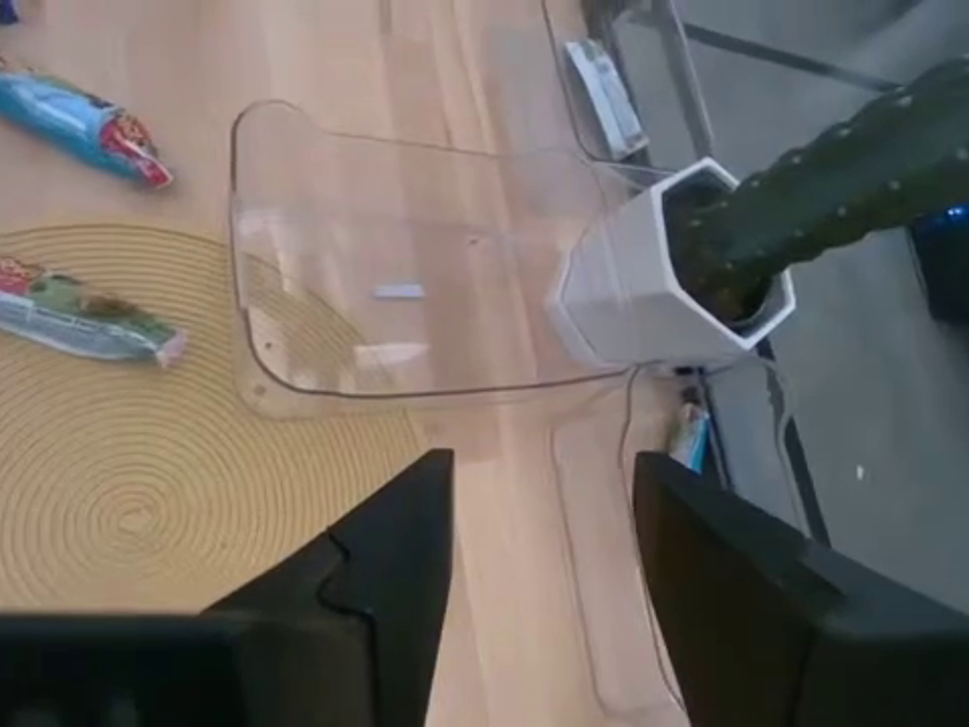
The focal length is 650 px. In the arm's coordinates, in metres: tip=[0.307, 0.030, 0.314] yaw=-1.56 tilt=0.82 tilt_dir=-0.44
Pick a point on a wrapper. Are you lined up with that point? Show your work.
Wrapper: at (31, 301)
Spot straight below the gripper: (269, 567)
Gap right in the image: about -0.145 m
Gap up in the image: about 0.130 m
Image right, in the arm's axes = (cos(yaw), sin(yaw)) = (cos(-1.56), sin(-1.56)) = (0.011, -1.000)
Image up, in the arm's axes = (-sin(yaw), cos(yaw)) = (1.000, 0.011)
Move = gap right * image right + gap up * image up = -0.145 * (0.011, -1.000) + 0.130 * (1.000, 0.011) = (0.128, 0.146) m
Target = tip + move = (0.307, 0.030) + (0.128, 0.146) = (0.435, 0.176) m
Length of the move = sqrt(0.128^2 + 0.146^2) = 0.194 m
Lined up (within 0.02 m)? 0.194 >= 0.02, so no
